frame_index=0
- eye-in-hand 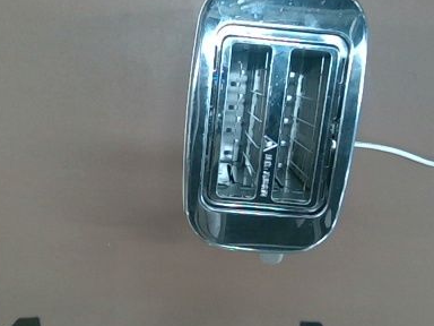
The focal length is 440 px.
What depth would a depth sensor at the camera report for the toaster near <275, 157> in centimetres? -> 40.2 cm
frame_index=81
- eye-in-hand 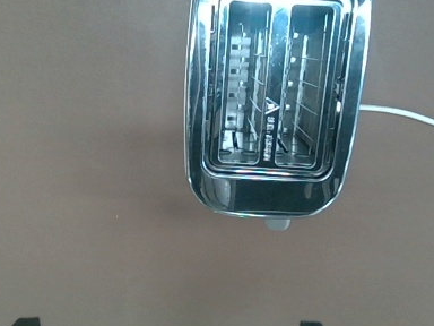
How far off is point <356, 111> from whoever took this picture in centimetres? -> 39.5 cm
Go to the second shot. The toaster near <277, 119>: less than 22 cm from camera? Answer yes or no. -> no
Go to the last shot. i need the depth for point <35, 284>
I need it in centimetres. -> 63.3 cm
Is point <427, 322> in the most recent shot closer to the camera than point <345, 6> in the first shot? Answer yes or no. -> no
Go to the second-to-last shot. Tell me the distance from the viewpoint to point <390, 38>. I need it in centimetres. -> 56.4 cm
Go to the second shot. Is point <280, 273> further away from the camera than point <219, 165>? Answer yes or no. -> yes
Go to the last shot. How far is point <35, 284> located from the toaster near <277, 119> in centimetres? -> 45.7 cm
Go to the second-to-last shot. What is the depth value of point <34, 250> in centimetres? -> 60.3 cm
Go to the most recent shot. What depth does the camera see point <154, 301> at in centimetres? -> 64.1 cm
